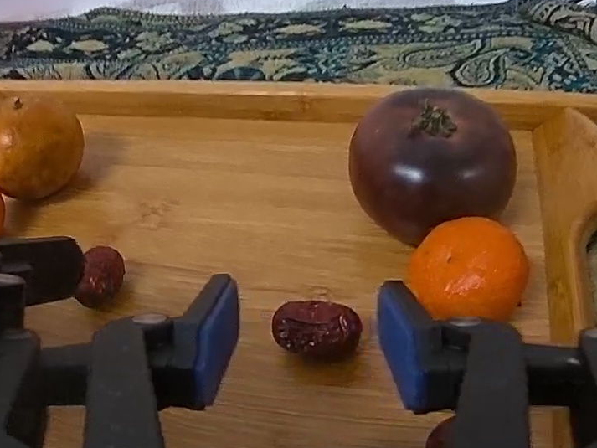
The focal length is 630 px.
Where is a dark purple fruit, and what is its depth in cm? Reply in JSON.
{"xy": [315, 329], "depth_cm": 19.1}
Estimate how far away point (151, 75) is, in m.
0.400
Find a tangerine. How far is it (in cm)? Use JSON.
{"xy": [468, 269], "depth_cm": 18.7}
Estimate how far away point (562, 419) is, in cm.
15.5
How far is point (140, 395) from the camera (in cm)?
7.1
